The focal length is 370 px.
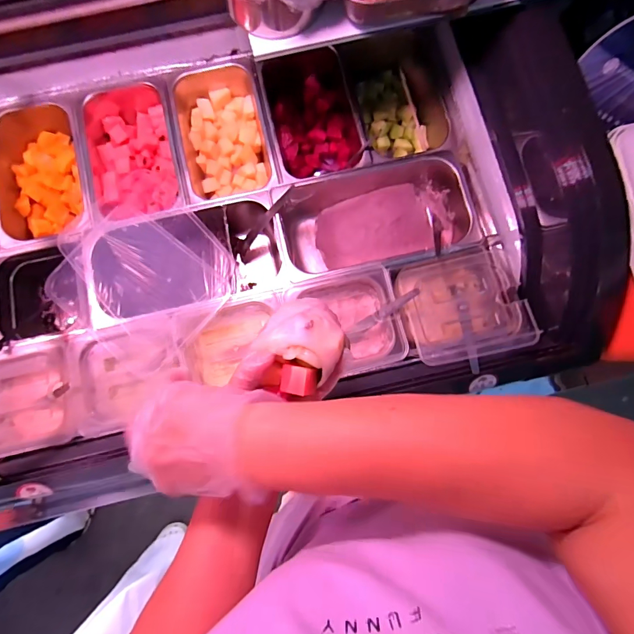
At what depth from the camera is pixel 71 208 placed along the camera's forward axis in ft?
2.259

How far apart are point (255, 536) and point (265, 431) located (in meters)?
0.149

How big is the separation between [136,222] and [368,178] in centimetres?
40.8

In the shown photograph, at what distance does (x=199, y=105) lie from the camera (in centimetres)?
69.3

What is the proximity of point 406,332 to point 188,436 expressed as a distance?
1.316 feet

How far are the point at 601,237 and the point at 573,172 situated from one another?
91mm

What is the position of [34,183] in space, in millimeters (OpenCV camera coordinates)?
(-526, -249, 677)

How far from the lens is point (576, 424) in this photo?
22.3cm

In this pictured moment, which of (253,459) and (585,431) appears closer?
(585,431)

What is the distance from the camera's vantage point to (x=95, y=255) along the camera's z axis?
23.89 inches

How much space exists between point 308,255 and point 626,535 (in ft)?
1.909

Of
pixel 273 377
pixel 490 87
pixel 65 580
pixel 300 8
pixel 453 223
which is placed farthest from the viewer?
pixel 65 580

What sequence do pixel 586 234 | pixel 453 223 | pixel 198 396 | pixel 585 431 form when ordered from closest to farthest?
pixel 585 431 < pixel 198 396 < pixel 586 234 < pixel 453 223

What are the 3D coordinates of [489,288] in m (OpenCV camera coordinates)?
(0.277, -0.046, 0.602)

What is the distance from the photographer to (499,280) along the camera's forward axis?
60.1cm

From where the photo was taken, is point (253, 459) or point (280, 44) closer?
point (253, 459)

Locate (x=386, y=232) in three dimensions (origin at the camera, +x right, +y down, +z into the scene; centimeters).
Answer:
(12.2, -14.9, 65.7)

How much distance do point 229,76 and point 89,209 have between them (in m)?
0.357

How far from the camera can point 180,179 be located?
0.625 metres

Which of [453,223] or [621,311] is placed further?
[453,223]

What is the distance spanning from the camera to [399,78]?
0.722m

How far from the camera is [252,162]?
2.314 ft

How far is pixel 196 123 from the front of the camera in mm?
697
